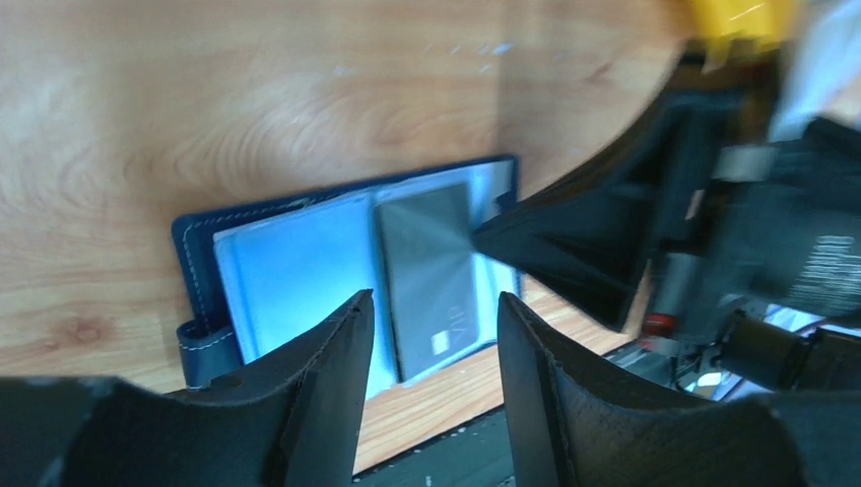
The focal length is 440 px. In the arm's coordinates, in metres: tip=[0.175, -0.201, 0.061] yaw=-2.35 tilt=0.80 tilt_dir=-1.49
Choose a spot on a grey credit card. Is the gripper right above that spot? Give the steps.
Grey credit card: pixel (422, 220)
Going straight down, the gripper lands at: (373, 260)
Offset right in the image: about 0.024 m
Offset up in the image: about 0.014 m
Image right, in the arm's axes = (cos(yaw), sin(yaw)) = (cos(-2.35), sin(-2.35)) = (-0.703, -0.711)
Image up, in the arm's axes = (-sin(yaw), cos(yaw)) = (0.711, -0.703)
Move = offset right * image right + offset up * image up = 0.024 * (-0.703, -0.711) + 0.014 * (0.711, -0.703) = (-0.007, -0.027) m
New position = tip + move = (0.175, -0.201) + (-0.007, -0.027) = (0.168, -0.228) m
Length of the move = sqrt((-0.007)^2 + (-0.027)^2) = 0.028 m
Lined up (within 0.02 m)? 0.028 >= 0.02, so no
